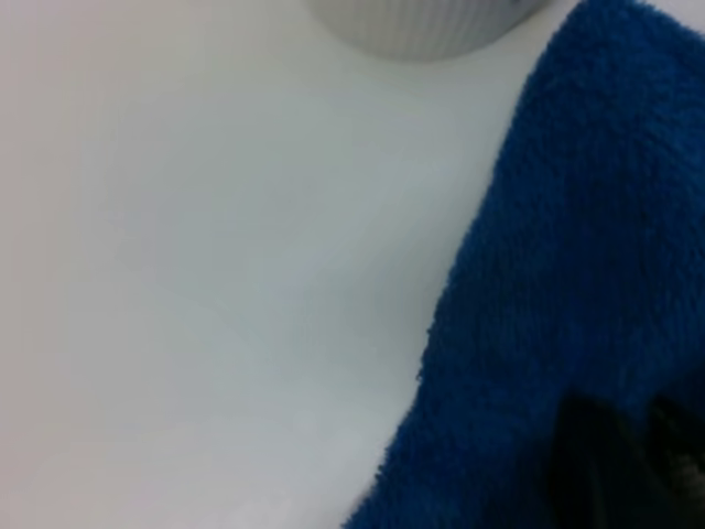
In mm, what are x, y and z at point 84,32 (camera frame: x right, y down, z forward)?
(-56, -51, 144)

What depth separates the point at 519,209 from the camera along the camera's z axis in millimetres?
131

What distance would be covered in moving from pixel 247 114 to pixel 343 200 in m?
0.027

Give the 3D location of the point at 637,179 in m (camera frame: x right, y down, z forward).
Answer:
(0.054, -0.017, 0.127)

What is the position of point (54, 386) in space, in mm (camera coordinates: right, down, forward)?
(-60, 24, 138)

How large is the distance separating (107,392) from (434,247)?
0.073 m

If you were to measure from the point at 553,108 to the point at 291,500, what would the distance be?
0.094 m

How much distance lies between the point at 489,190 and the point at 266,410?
0.208ft

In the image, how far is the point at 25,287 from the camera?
0.140m

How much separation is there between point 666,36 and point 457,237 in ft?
0.184

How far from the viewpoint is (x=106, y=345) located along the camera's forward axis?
0.138 metres

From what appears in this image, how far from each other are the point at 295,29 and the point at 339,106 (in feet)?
0.063

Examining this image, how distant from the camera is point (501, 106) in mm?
138

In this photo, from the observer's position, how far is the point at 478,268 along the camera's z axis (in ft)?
0.432

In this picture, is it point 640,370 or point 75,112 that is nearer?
point 640,370

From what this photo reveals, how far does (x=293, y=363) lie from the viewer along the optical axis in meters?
0.135

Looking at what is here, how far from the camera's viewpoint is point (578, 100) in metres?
0.133

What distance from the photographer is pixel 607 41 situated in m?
0.134

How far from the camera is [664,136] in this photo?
0.126m
